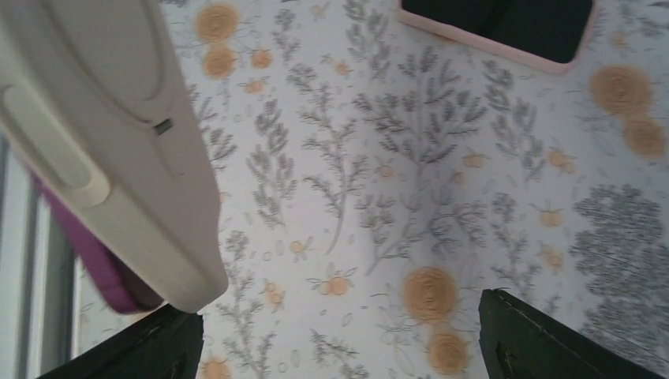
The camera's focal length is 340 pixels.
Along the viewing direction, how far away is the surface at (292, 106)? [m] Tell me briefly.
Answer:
Close to 0.280 metres.
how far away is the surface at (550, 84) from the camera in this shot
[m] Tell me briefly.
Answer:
Around 0.269 metres.
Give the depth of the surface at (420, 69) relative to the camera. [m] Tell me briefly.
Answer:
I'd say 0.279 metres.
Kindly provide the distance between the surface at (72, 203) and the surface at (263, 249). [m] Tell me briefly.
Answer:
0.196 metres or so.
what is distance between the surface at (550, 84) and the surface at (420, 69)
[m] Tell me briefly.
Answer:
They're about 0.104 metres apart.
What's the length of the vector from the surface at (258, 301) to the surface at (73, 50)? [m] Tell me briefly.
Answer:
roughly 0.211 metres
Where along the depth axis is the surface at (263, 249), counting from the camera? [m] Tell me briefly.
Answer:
The surface at (263, 249) sits about 0.257 metres away.
